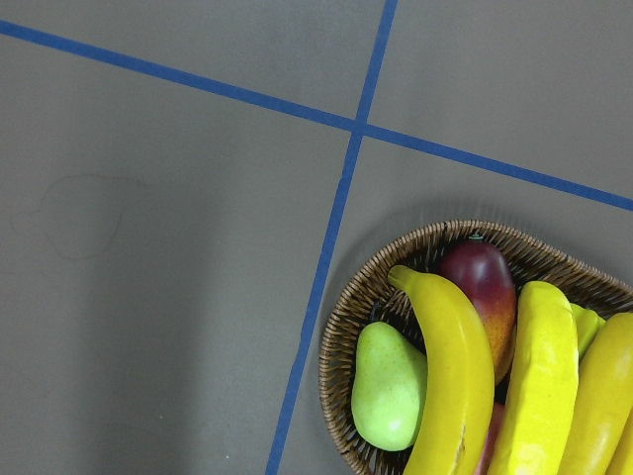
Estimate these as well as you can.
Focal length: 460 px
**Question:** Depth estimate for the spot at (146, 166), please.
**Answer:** 14 in

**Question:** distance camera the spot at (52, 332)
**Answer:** 14 in

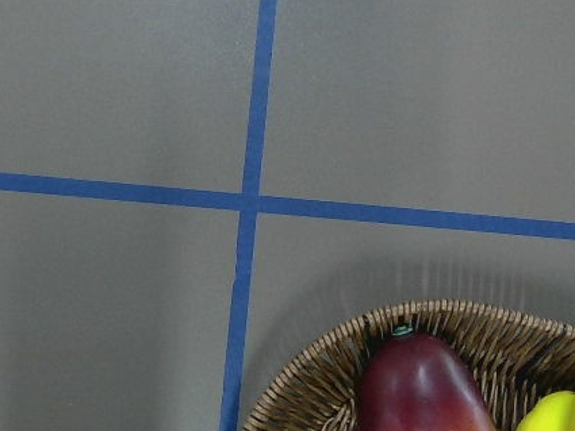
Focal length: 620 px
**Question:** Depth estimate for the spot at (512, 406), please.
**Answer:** 14 in

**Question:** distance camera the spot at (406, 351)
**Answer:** 12 in

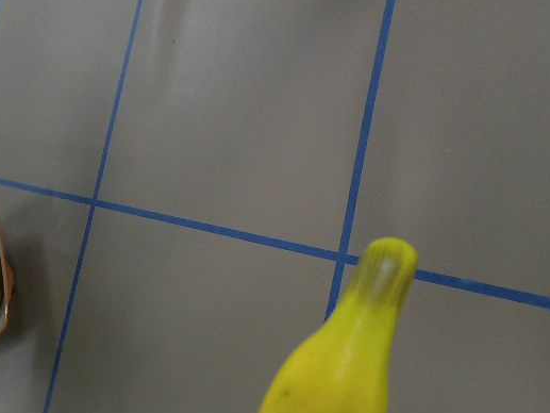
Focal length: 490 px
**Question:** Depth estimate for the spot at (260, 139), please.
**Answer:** 24 in

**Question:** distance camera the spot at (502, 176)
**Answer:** 18 in

